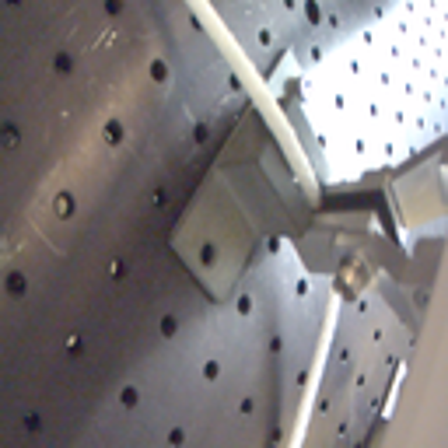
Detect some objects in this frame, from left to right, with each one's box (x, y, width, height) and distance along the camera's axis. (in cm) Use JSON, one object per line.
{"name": "gray metal bracket", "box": [172, 52, 154, 249], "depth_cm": 13.2}
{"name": "white cable", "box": [186, 0, 136, 206], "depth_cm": 11.2}

